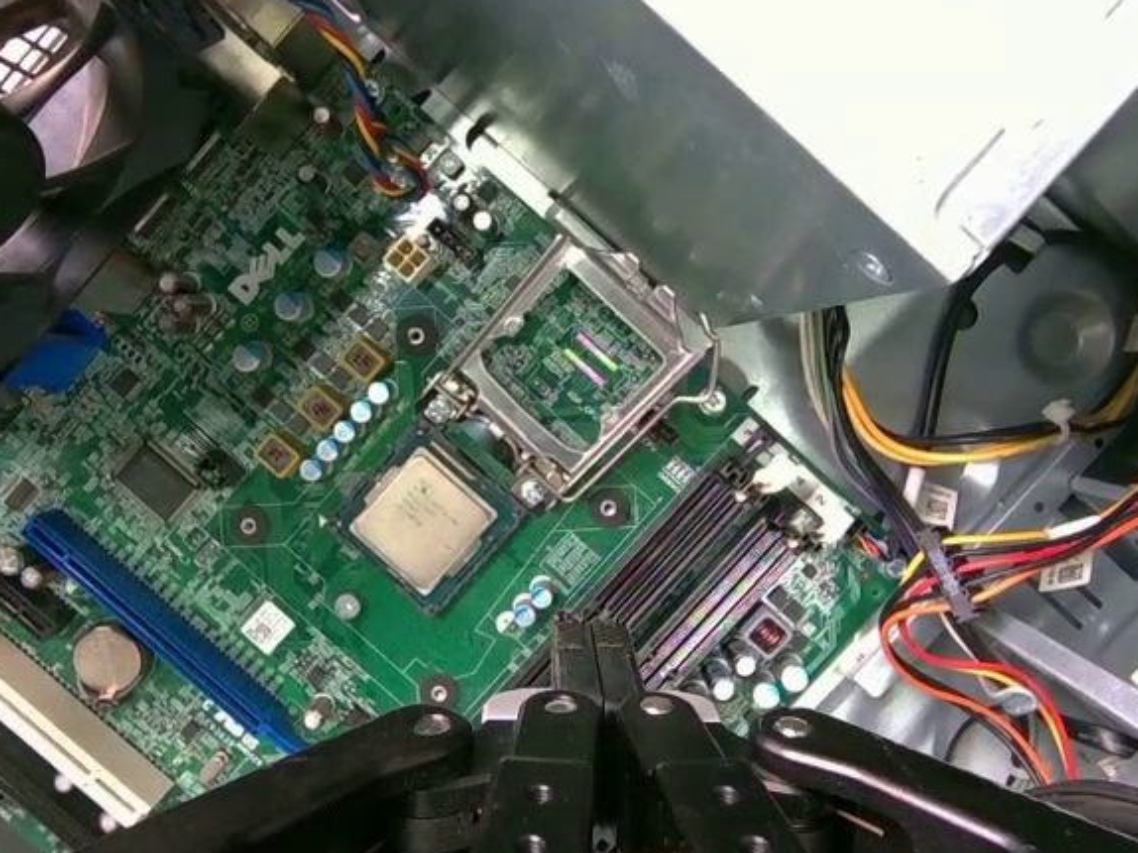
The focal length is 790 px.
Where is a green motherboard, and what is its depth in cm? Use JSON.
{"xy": [246, 449], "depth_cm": 23.1}
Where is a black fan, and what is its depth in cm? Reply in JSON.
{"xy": [30, 169], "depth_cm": 14.0}
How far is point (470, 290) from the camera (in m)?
0.23
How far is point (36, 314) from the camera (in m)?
0.17
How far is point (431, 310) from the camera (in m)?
0.23
